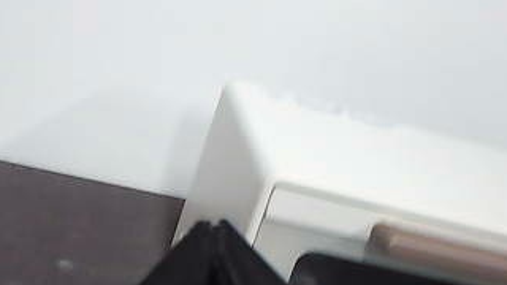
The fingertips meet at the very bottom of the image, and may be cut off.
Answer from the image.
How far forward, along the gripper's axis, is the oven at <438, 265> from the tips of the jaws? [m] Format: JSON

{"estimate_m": 0.287}

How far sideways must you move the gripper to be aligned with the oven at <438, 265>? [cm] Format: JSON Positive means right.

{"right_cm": 14.3}

